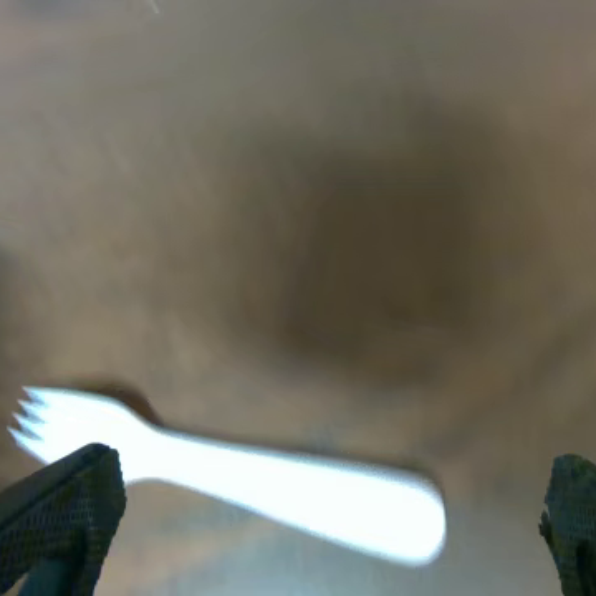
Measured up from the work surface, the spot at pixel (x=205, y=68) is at 0.0 inches.
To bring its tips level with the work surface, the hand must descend 3.8 inches.
